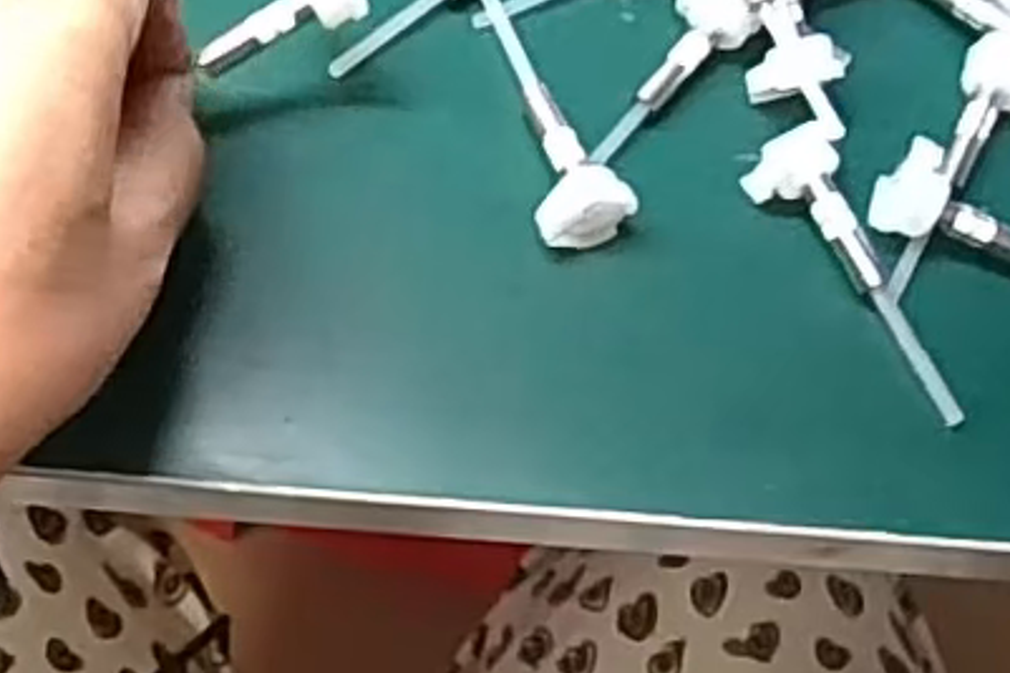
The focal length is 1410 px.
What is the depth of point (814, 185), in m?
0.277
